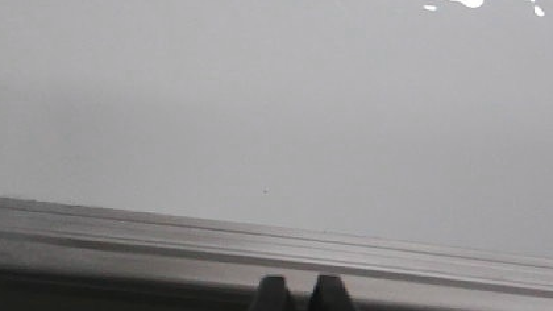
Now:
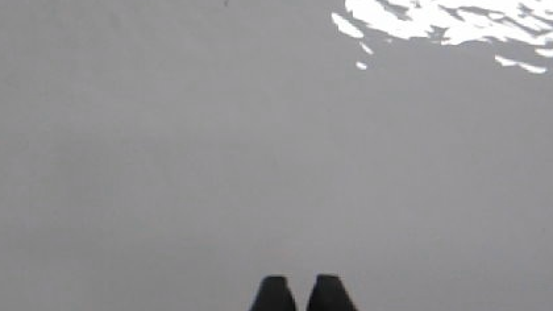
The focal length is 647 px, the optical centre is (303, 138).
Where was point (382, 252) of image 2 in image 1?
[392, 106]
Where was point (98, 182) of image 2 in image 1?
[97, 27]
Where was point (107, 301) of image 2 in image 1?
[107, 147]
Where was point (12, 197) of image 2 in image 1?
[7, 38]
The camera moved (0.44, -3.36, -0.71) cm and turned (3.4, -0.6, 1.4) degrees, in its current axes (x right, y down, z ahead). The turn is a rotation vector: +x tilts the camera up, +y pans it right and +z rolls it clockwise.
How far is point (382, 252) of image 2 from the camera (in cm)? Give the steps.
Match in image 1: (392, 106)
Lens distortion: small
Without the rotation = (392, 106) rotated by (-3.4, 0.6, -1.4) degrees = (398, 142)
Parallax in y = 142 - 252 = -110 px
Pixels from centre = 142 - 138 = 4 px
Depth = (focal length * move down - pixels from centre * move ahead) / parallax = (647 * (-3.36) - 4 * (-0.71)) / (-110) = (-2173.92 - (-2.84)) / (-110) = -2171.08 / (-110) = 19.7 cm
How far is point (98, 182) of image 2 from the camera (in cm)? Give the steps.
Match in image 1: (97, 27)
Lens distortion: small
Without the rotation = (97, 27) rotated by (-3.4, 0.6, -1.4) degrees = (104, 71)
Parallax in y = 71 - 182 = -111 px
Pixels from centre = 71 - 138 = -67 px
Depth = (focal length * move down - pixels from centre * move ahead) / parallax = (647 * (-3.36) - (-67) * (-0.71)) / (-111) = (-2173.92 - 47.57) / (-111) = -2221.49 / (-111) = 20.0 cm
